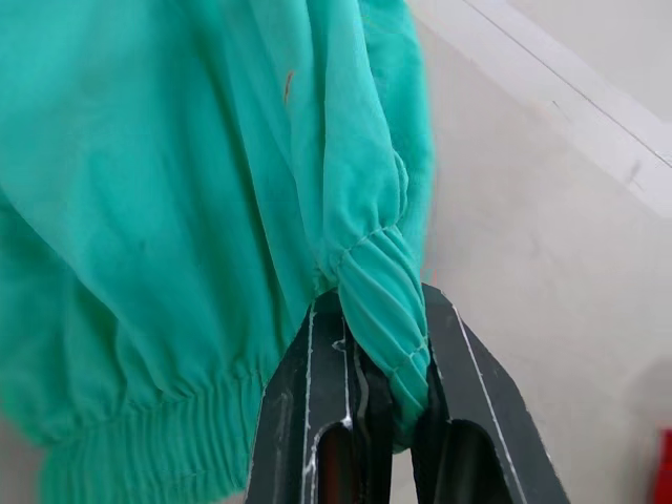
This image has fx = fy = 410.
what depth is the spot at pixel (349, 337) at
In inches, please. Answer in a sentence. In camera coordinates, the spot at pixel (349, 337) has a depth of 2.6 inches.
How far off is the spot at pixel (335, 314) from whoever took this picture (inches)? Answer in a sentence. From the viewpoint of this photo, the spot at pixel (335, 314) is 2.8 inches away.
I'd like to know how much farther the spot at pixel (186, 289) is than the spot at pixel (387, 154) from where the camera is. In inches, please. Answer in a sentence. Along the optical axis, the spot at pixel (186, 289) is offset behind the spot at pixel (387, 154) by 0.9 inches.
What's the camera's distance to the gathered waistband at (382, 306) (inches)? Answer in a sentence. The gathered waistband at (382, 306) is at a depth of 2.6 inches.
Say the depth of the spot at pixel (360, 109). In inches, please. Answer in a sentence. The range from the camera to the spot at pixel (360, 109) is 3.3 inches.
